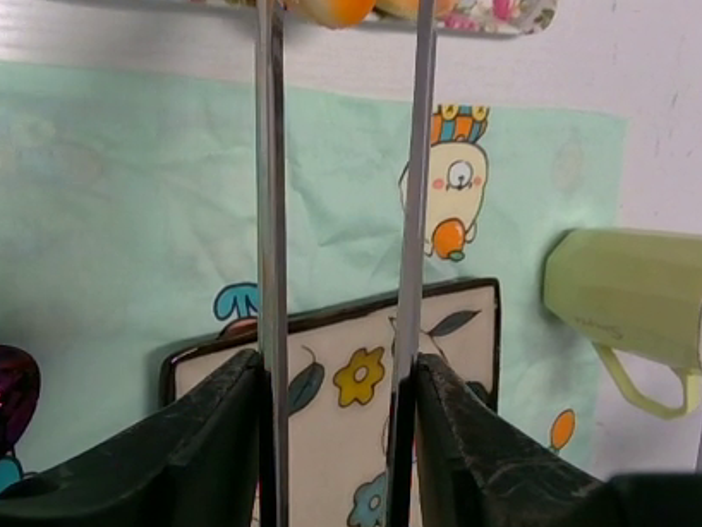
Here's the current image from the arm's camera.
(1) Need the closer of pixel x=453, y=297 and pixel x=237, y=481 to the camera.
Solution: Pixel x=237, y=481.
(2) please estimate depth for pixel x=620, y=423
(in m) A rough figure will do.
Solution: 0.58 meters.
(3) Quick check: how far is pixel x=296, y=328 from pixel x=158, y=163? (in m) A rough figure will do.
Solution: 0.09 meters.
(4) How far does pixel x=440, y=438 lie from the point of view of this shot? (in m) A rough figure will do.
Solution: 0.09 meters.
